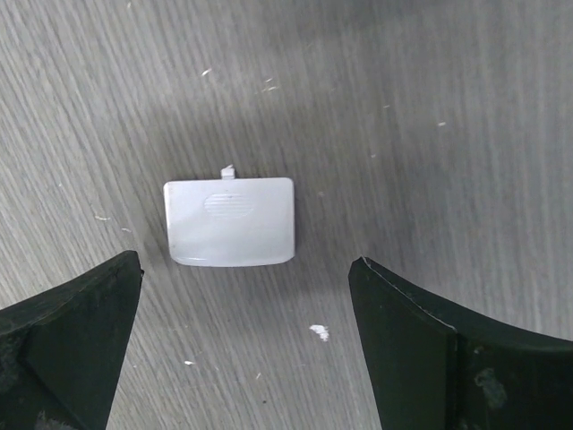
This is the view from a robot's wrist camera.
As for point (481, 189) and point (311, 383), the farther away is point (311, 383).
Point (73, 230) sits 15 cm from the camera.
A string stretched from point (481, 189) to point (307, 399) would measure 12 cm.
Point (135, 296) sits 14 cm from the camera.
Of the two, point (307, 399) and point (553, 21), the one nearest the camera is point (553, 21).
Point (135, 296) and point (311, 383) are 10 cm apart.
